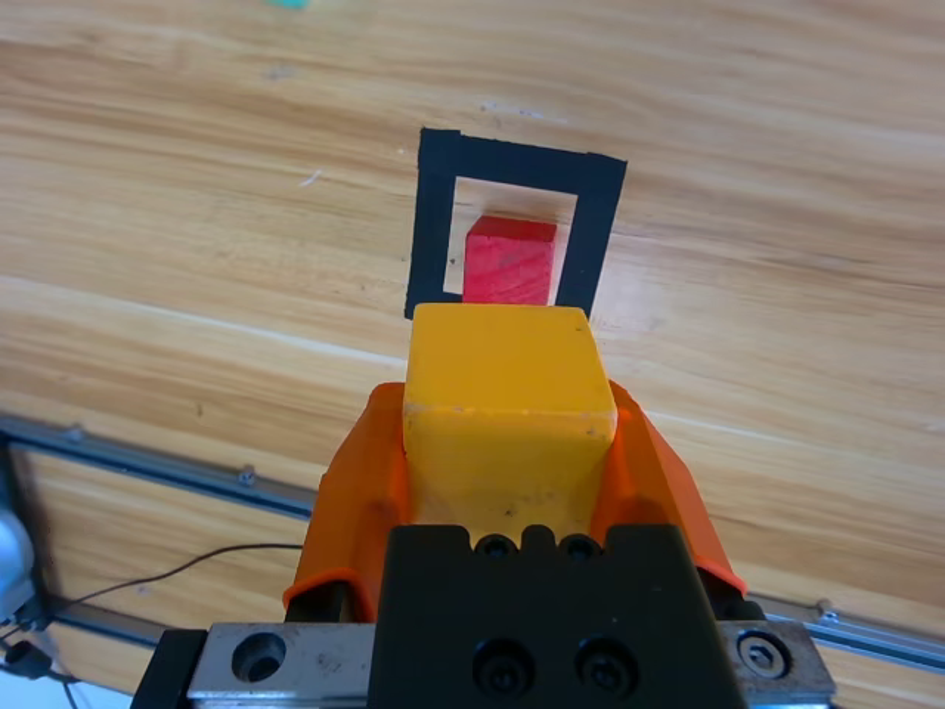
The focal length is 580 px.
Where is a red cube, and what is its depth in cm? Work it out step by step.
Pixel: (508, 260)
Endpoints: (466, 258), (552, 264)
Apparent size = √((552 - 466)² + (264 - 258)²) = 86 px
Actual size ≈ 4.0 cm
Depth = focal length × actual size / apparent size = 580 × 4.0 / 86 = 27.0 cm
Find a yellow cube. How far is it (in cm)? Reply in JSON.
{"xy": [507, 392], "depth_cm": 12.4}
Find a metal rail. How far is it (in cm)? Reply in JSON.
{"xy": [148, 466], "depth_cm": 40.3}
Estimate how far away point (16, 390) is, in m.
0.416
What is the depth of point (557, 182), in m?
0.286
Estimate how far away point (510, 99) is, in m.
0.274
